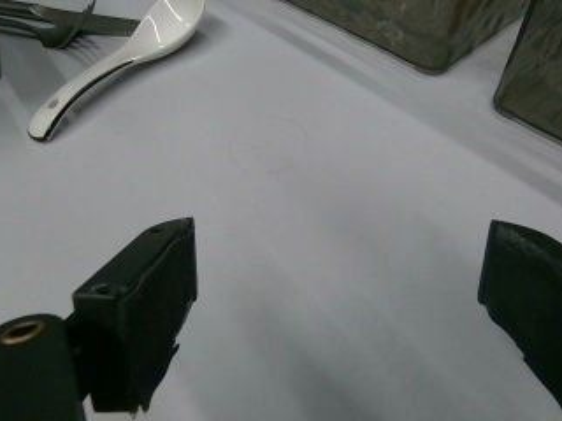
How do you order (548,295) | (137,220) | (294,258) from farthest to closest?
(137,220), (294,258), (548,295)

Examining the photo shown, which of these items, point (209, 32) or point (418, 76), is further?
point (209, 32)

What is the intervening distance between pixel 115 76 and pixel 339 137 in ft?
0.49

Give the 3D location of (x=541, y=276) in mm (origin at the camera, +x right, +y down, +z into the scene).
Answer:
(52, 13, 73)

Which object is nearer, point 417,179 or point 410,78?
point 417,179

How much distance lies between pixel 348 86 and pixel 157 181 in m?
0.11

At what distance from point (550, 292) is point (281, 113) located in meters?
0.15

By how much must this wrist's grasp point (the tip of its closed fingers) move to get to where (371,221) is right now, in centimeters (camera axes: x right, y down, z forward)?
(2.3, -0.2, 4.3)

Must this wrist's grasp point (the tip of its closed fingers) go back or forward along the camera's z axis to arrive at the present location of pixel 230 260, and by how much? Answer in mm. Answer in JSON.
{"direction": "forward", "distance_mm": 42}

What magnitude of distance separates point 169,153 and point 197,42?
100 mm

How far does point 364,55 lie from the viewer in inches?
8.73

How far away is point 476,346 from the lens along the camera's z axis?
121 millimetres

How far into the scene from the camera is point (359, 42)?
0.23 m

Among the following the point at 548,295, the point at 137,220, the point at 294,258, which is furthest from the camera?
the point at 137,220

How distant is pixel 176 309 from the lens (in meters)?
0.08

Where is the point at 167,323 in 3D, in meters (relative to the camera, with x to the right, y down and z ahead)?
(-0.023, 0.023, 0.077)

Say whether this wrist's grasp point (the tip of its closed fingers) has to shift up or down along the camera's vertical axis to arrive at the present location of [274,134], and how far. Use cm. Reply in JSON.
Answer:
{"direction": "up", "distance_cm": 4.5}

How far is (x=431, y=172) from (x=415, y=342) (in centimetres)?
7.6

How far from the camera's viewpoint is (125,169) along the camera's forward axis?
0.19 meters

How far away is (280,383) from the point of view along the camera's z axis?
0.12m

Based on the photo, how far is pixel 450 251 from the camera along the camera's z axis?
14.2 centimetres

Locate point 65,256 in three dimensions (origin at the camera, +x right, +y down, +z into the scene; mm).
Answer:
(-91, 20, 166)

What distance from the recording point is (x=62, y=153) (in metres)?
0.20

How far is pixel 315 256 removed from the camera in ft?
0.49

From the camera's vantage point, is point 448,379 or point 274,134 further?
point 274,134

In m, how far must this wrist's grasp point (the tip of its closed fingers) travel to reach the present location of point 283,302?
0.04

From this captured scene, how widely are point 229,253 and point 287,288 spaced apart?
0.03 metres
